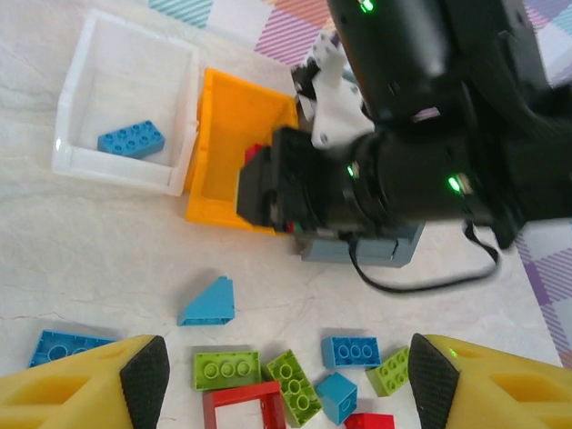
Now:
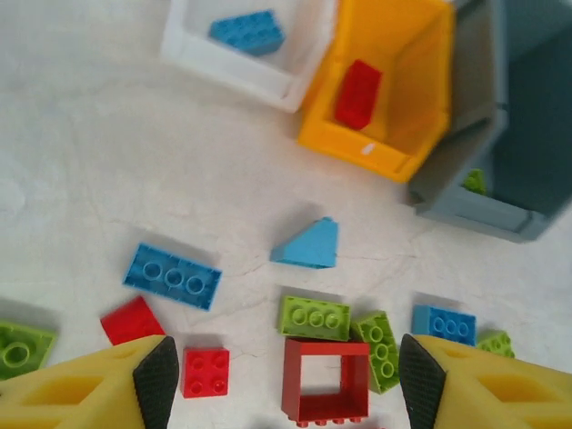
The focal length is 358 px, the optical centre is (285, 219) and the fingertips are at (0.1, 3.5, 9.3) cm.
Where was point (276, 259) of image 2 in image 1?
[181, 322]
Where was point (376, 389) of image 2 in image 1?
[295, 423]
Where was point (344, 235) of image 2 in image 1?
[244, 291]
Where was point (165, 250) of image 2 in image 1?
[70, 332]
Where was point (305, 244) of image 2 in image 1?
[203, 302]
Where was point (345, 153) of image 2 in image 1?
[230, 220]
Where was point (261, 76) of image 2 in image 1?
[146, 172]
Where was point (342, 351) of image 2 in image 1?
[254, 393]
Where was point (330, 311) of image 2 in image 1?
[240, 360]
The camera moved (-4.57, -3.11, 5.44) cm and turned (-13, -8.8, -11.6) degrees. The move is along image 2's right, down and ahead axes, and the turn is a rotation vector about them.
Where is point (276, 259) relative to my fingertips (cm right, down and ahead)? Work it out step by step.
In image 1: (181, 322)
Lens distortion: small
Without the rotation = (181, 322) rotated by (13, 8.8, 11.6) degrees = (231, 221)
Shift in x = 231 - 276 = -45 px
Pixels from centre = 231 - 285 = -54 px
Depth = (focal length * move right - pixels from centre * move ahead) / shift = (358 * (-4.57) - (-54) * 5.44) / (-45) = (-1636.06 - (-293.76)) / (-45) = -1342.3 / (-45) = 29.8 cm
Right of the camera = (x - centre x) * depth / focal length = (276 - 285) * 29.8 / 358 = -0.7 cm
Down from the camera = (y - centre y) * depth / focal length = (259 - 219) * 29.8 / 358 = 3.3 cm
From the fingertips = (right, down, depth) - fingertips = (-0.7, 3.3, 29.8) - (0.1, 3.5, 9.3) = (-0.8, -0.2, 20.5) cm
Between the fingers? no
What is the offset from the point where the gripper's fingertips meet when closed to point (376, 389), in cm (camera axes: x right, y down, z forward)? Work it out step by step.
In image 1: (295, 423)
Lens distortion: small
Without the rotation = (295, 423) rotated by (13, 8.8, 11.6) degrees = (317, 331)
Shift in x = 317 - 376 = -59 px
Pixels from centre = 317 - 285 = 32 px
Depth = (focal length * move right - pixels from centre * move ahead) / shift = (358 * (-4.57) - 32 * 5.44) / (-59) = (-1636.06 - 174.08) / (-59) = -1810.14 / (-59) = 30.7 cm
Right of the camera ~ 7.9 cm
Down from the camera ~ 14.7 cm
From the fingertips = (right, down, depth) - fingertips = (7.9, 14.7, 30.7) - (0.1, 3.5, 9.3) = (7.8, 11.2, 21.4) cm
Between the fingers? no
